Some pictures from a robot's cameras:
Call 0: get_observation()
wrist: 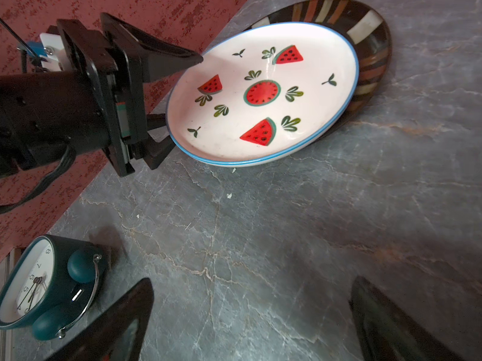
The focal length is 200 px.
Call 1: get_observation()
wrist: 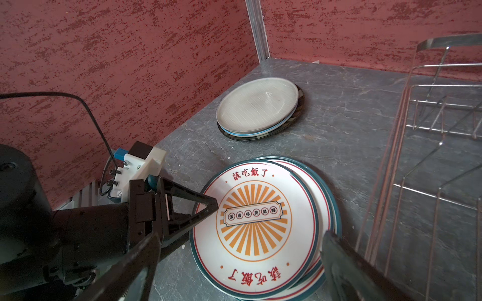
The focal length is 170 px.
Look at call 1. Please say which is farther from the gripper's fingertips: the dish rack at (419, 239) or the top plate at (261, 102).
the top plate

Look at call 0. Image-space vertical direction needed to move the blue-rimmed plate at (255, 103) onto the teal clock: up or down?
down

